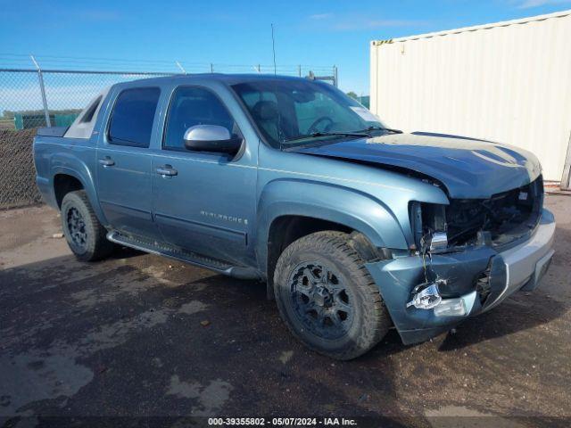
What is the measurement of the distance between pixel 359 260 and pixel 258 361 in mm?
987

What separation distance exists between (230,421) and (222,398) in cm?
21

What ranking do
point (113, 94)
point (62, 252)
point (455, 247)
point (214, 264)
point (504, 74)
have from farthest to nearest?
point (504, 74) → point (62, 252) → point (113, 94) → point (214, 264) → point (455, 247)

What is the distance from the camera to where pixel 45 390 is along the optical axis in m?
2.78

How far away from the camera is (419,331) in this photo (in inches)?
102

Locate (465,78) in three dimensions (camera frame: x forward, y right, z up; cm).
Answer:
(841, 332, 251)

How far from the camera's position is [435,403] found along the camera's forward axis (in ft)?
8.43

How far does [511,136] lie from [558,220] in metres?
2.58

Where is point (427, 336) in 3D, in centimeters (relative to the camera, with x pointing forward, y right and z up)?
(264, 83, -71)

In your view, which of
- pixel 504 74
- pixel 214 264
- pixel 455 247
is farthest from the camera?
pixel 504 74

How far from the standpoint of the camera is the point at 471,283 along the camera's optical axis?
8.25 ft

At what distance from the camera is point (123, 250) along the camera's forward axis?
18.0 feet

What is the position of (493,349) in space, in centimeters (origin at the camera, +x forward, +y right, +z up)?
(311, 142, -92)

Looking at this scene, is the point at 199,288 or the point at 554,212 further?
the point at 554,212

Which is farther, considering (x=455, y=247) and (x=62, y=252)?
(x=62, y=252)

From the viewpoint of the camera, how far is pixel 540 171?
3.34 metres

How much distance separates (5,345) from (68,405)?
3.54 ft

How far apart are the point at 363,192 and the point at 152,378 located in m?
1.75

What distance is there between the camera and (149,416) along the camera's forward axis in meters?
2.50

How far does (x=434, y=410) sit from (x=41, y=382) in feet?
7.81

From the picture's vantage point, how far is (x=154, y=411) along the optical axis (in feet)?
8.36

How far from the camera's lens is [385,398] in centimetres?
262

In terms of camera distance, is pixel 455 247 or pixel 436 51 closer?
pixel 455 247
